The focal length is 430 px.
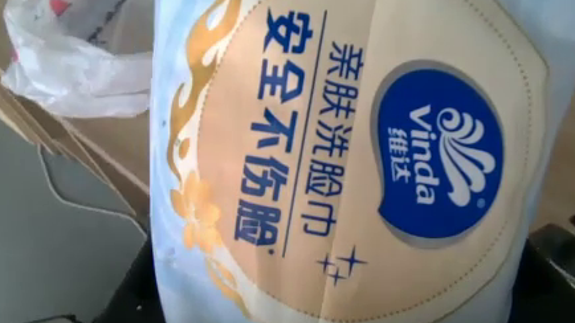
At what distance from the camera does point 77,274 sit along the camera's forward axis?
110.9 centimetres

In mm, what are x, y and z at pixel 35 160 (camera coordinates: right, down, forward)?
(-721, -1, 1232)

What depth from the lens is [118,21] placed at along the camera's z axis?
560mm

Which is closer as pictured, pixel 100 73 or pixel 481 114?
pixel 481 114

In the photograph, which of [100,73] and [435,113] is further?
[100,73]

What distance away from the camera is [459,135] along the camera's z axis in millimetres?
63

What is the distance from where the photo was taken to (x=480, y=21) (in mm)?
62

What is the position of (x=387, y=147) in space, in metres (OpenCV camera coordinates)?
(0.014, -0.002, 0.063)

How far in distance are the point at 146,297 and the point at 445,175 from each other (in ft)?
0.19

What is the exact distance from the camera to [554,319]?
0.07 metres

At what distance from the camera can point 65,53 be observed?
1.324ft

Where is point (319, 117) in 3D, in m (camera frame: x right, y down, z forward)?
(0.005, -0.006, 0.062)

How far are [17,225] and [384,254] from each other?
52.25 inches

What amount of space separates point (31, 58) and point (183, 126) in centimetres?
41.9

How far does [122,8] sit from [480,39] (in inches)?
23.20

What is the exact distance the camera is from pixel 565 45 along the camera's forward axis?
0.07 metres

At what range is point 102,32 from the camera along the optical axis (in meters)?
0.54

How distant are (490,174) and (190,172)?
45 millimetres

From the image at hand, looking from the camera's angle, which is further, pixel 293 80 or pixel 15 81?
pixel 15 81

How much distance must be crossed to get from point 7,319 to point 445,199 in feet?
4.24

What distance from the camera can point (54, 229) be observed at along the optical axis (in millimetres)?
1155
